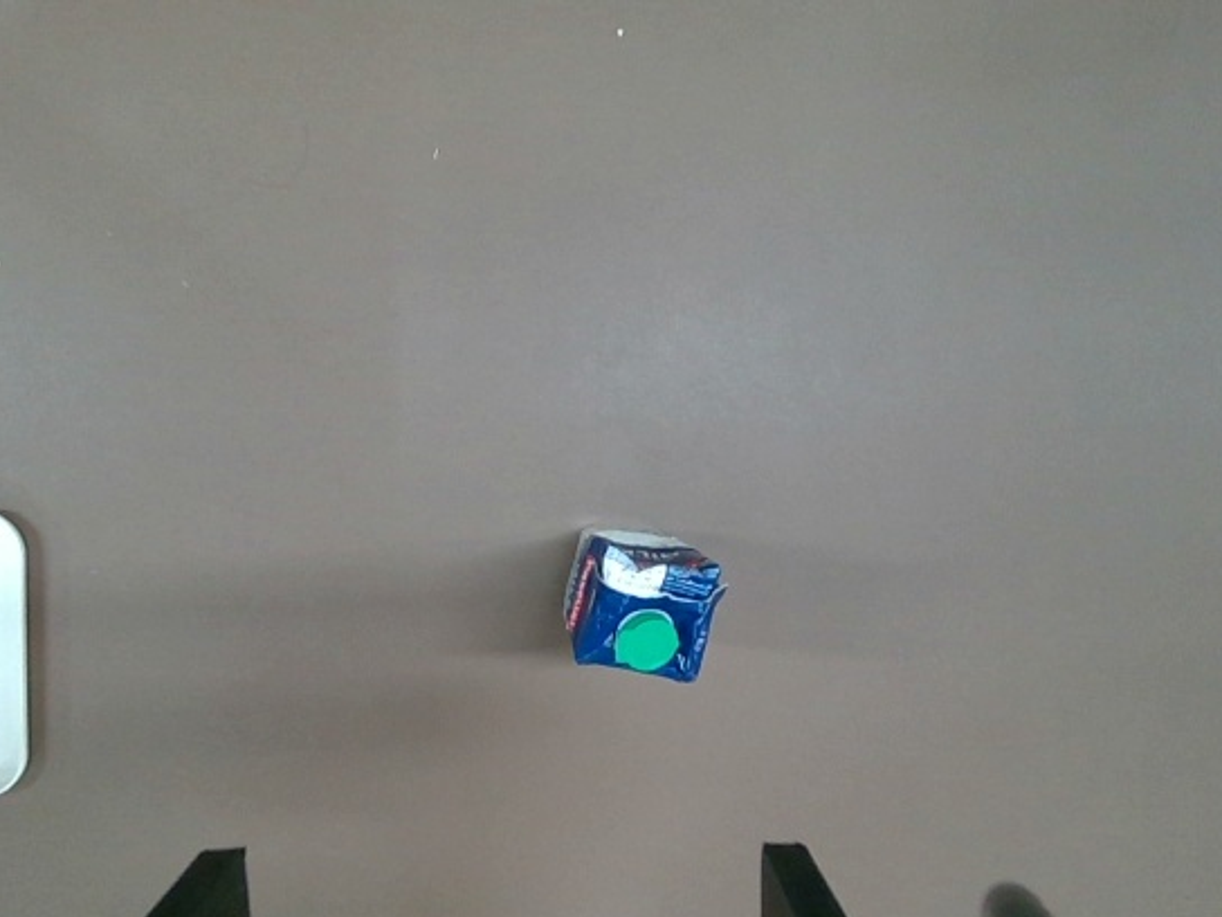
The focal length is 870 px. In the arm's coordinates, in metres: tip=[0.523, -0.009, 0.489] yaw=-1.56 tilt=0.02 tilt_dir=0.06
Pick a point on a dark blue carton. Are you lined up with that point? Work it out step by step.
Dark blue carton: pixel (643, 594)
Going straight down, the gripper lands at: (542, 563)
Gap right in the picture ≈ 0.055 m
Gap up in the picture ≈ 0.006 m, after correcting for the viewing angle (in raw pixels, the point is below the landing spot)
Picture right, in the arm's axes = (cos(yaw), sin(yaw)) = (cos(-1.56), sin(-1.56)) = (0.011, -1.000)
Picture up, in the arm's axes = (-sin(yaw), cos(yaw)) = (1.000, 0.011)
Move = gap right × picture right + gap up × picture up = 0.055 × (0.011, -1.000) + 0.006 × (1.000, 0.011) = (0.007, -0.055) m
New position = tip + move = (0.523, -0.009) + (0.007, -0.055) = (0.530, -0.064) m
Length of the move = √(0.007² + (-0.055)²) = 0.055 m
Lined up (within 0.02 m)? 0.055 ≥ 0.02, so no
